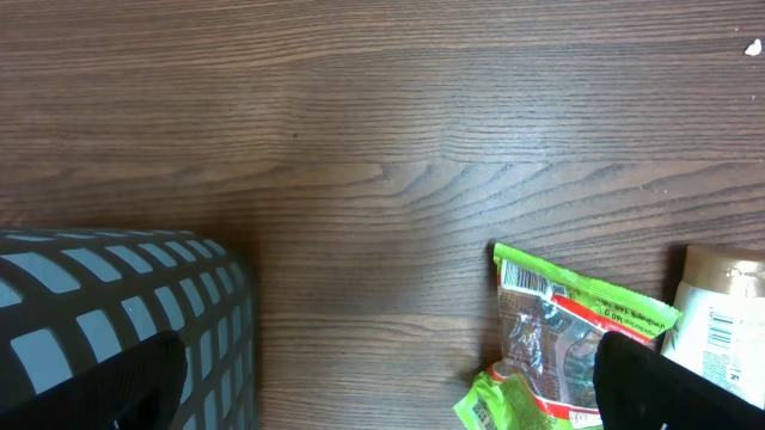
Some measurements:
[request] how far do the fingers have to go forward to get to the gold cap
Use cm. Digits only.
[reply] 14.9
[request] What distance is the green packet from the robot's fingertips? Use cm. Digits only.
[reply] 22.0
[request] Sideways move to line up with the gold cap, please. Use cm. Digits only. Count right as positive.
[reply] 23.2
